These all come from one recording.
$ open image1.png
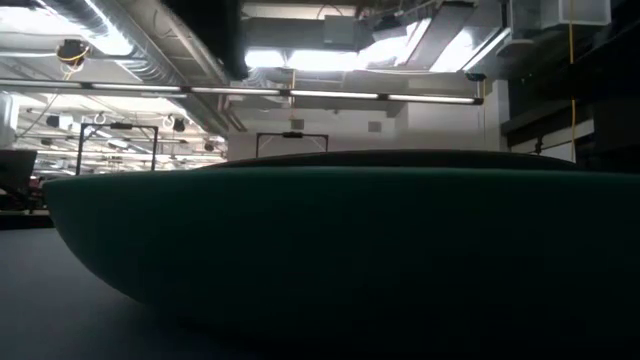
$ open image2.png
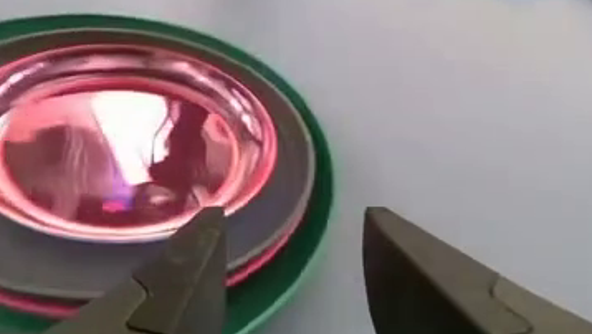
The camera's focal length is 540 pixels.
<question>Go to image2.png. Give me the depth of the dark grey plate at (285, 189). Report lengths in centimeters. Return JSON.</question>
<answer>{"estimate_cm": 25.6}</answer>
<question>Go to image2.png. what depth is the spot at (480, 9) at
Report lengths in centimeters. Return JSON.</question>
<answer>{"estimate_cm": 55.0}</answer>
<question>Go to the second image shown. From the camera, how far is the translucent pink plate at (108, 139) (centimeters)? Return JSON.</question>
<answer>{"estimate_cm": 26.6}</answer>
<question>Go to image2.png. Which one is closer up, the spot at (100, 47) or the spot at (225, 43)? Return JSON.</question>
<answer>{"estimate": "spot at (100, 47)"}</answer>
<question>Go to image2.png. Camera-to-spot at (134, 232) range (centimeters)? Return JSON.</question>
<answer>{"estimate_cm": 22.0}</answer>
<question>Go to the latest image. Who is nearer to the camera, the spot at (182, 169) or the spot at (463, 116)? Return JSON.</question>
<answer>{"estimate": "spot at (182, 169)"}</answer>
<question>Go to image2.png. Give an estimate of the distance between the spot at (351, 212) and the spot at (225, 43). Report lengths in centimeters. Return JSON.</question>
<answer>{"estimate_cm": 13.4}</answer>
